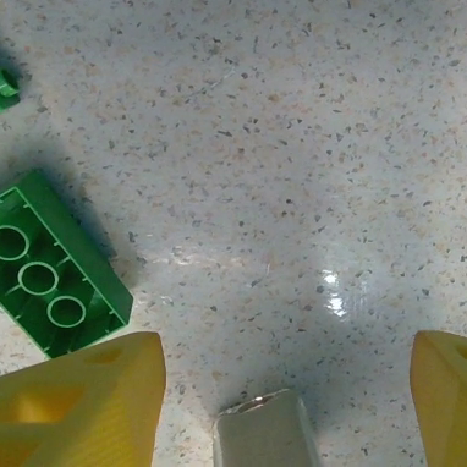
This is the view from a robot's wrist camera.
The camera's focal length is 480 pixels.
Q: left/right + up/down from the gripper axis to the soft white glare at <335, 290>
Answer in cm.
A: Right: 2.2 cm, down: 6.5 cm.
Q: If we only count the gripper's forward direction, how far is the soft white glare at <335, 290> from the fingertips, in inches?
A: 3.9 in.
